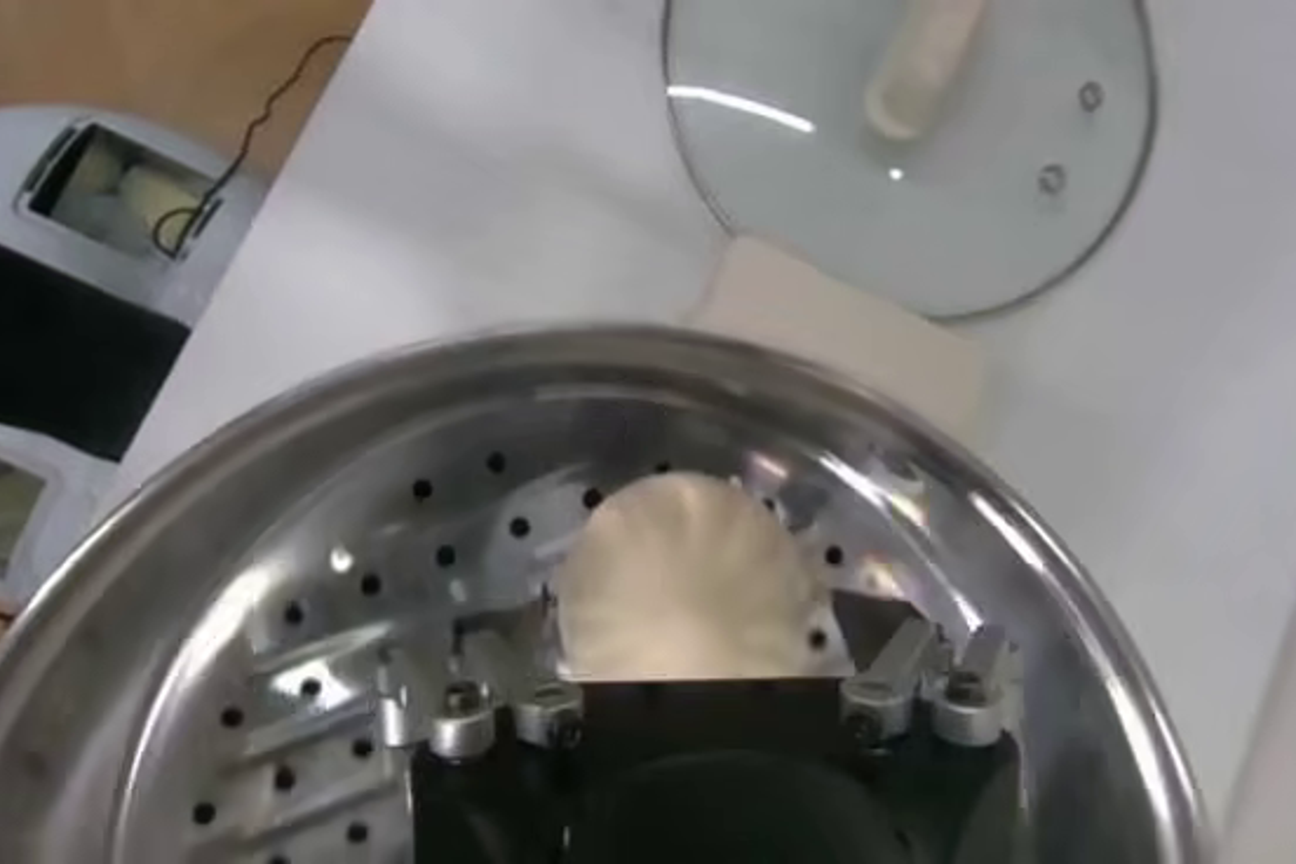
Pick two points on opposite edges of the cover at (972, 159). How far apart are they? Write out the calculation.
Physical span ≈ 26.6 cm
Edges: (684, 159), (1144, 159)
Span in the image = 1144 - 684 = 460 px
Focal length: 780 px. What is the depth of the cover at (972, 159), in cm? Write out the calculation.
Distance from the camera = focal length × physical span / span in the image = 780 × 26.6 / 460 = 45.1 cm
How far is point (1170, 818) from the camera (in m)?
0.201
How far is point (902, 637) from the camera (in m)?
0.183
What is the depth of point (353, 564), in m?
0.259
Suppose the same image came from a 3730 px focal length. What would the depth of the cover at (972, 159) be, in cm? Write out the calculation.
Distance from the camera = focal length × physical span / span in the image = 3730 × 26.6 / 460 = 215.7 cm
